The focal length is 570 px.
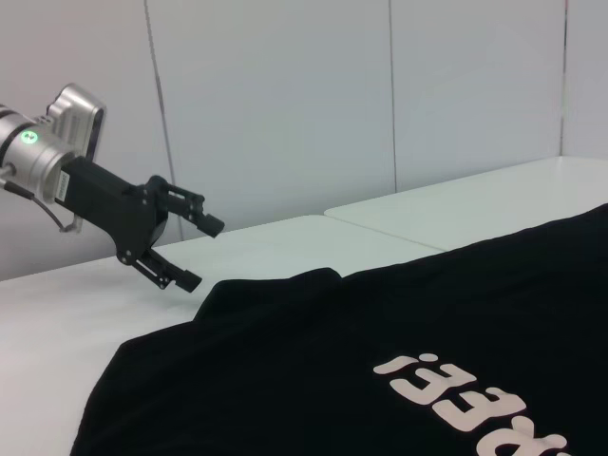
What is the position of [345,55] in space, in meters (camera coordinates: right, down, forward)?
(0.058, -0.284, 0.941)

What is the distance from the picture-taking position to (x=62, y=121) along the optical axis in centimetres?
57.3

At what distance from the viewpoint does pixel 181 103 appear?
0.849m

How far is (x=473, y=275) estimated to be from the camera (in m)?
0.584

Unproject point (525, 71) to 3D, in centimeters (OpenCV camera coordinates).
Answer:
(41.1, -30.0, 110.5)

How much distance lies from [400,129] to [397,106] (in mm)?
40

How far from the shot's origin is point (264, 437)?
1.155 ft

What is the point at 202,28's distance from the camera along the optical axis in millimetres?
837

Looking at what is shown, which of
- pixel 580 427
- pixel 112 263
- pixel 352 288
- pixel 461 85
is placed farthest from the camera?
pixel 461 85

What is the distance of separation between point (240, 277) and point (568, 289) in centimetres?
33.3

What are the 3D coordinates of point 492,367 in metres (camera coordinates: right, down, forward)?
(0.130, 0.098, 0.413)

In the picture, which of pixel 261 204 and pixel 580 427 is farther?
pixel 261 204

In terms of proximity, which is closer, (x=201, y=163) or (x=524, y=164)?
(x=201, y=163)

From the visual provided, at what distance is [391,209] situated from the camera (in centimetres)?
89.9

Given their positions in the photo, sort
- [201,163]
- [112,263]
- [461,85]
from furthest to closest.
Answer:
1. [461,85]
2. [201,163]
3. [112,263]

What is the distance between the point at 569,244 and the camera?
65.6 cm

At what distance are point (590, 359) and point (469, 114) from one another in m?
0.736

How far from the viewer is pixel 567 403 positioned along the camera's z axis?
14.26 inches

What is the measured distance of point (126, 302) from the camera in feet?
1.962

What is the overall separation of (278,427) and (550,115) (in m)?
1.000

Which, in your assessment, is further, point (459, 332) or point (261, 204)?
point (261, 204)

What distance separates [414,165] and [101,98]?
0.543 meters

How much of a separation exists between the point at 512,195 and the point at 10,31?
0.753 meters
